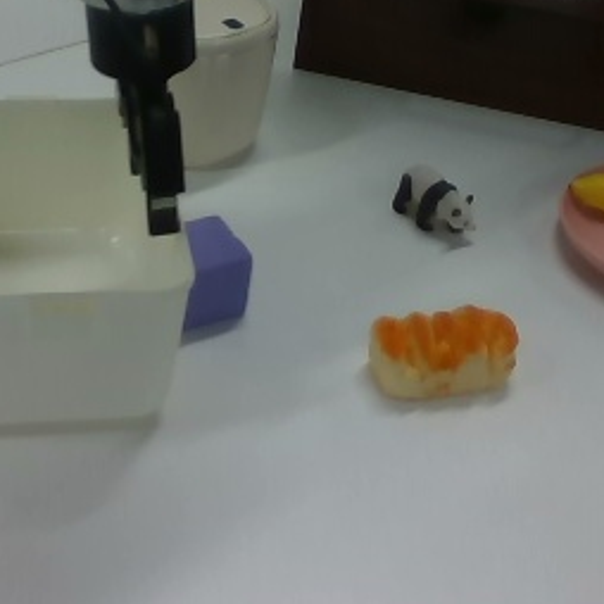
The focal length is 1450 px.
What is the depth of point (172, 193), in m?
0.974
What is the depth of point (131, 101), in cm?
100.6
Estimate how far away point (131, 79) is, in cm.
97.2
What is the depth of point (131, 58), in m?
0.964
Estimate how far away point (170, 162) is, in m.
0.965
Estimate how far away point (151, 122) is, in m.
0.954
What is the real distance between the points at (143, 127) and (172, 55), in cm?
5.4
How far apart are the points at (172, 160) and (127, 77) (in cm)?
6.4
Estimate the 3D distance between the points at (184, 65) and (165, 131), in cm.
5.3
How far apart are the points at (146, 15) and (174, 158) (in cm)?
10.3
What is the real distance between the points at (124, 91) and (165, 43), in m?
0.073
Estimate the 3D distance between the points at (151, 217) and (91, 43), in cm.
12.8
